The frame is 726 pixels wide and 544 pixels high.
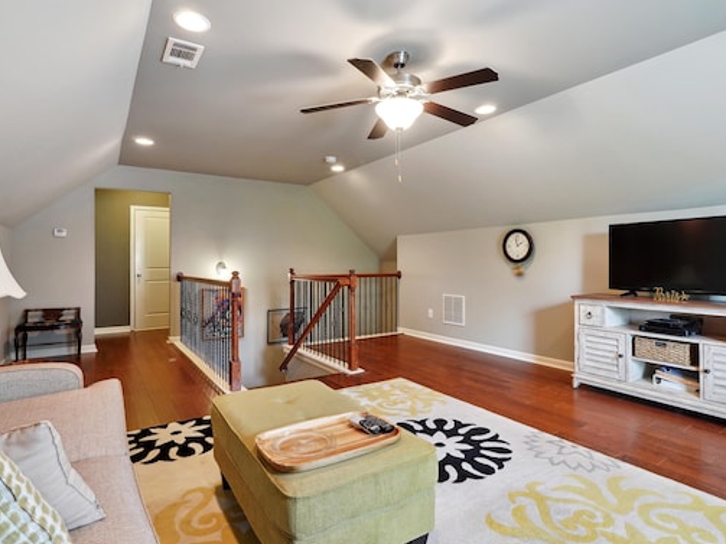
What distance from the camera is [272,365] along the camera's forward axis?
21.5ft

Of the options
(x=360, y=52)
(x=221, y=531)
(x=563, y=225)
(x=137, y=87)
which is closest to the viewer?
(x=221, y=531)

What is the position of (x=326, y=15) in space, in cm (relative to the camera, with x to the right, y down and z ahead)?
(-19, -137, 215)

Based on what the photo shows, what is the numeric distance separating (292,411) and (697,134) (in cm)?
336

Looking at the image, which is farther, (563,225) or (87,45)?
(563,225)

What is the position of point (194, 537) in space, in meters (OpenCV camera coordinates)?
(-0.73, 1.16, 1.77)

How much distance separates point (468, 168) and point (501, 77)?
5.29ft

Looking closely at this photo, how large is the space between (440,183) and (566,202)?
144cm

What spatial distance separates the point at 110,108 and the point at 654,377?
190 inches

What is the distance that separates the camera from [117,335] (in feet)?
21.9

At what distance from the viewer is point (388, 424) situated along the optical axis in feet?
5.48

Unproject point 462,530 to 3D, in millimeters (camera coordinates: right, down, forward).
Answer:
(447, 1153, 1779)

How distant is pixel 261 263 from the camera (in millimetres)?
6500

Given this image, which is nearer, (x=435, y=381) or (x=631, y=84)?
(x=631, y=84)

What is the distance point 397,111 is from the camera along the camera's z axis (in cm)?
247

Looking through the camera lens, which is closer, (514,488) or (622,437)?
(514,488)

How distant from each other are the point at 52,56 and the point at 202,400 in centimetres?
262

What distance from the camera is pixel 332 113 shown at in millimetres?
3511

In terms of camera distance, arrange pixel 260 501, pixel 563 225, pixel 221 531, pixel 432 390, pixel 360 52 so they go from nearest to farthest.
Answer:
1. pixel 260 501
2. pixel 221 531
3. pixel 360 52
4. pixel 432 390
5. pixel 563 225

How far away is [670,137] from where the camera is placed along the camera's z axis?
2.97 metres

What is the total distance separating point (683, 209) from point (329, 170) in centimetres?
410

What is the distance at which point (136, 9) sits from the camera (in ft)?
6.22

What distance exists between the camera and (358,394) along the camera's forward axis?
3.54 metres
